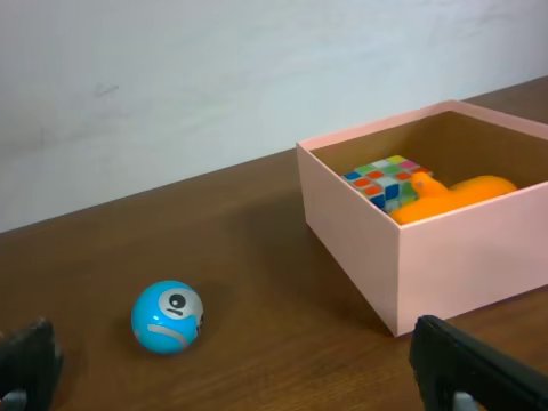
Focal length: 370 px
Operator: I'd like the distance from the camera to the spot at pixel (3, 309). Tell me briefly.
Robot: The depth of the spot at pixel (3, 309) is 38.8 centimeters.
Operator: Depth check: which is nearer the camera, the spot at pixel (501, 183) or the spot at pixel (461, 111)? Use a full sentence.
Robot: In the comparison between the spot at pixel (501, 183) and the spot at pixel (461, 111), the closer to the camera is the spot at pixel (501, 183).
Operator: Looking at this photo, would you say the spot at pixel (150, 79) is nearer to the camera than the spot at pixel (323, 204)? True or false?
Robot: False
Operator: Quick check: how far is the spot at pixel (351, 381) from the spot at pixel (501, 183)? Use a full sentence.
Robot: Taking depth into account, the spot at pixel (351, 381) and the spot at pixel (501, 183) are 21.1 centimeters apart.
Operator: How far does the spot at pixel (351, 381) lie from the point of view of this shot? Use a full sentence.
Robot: By my estimate, the spot at pixel (351, 381) is 26.6 centimeters from the camera.
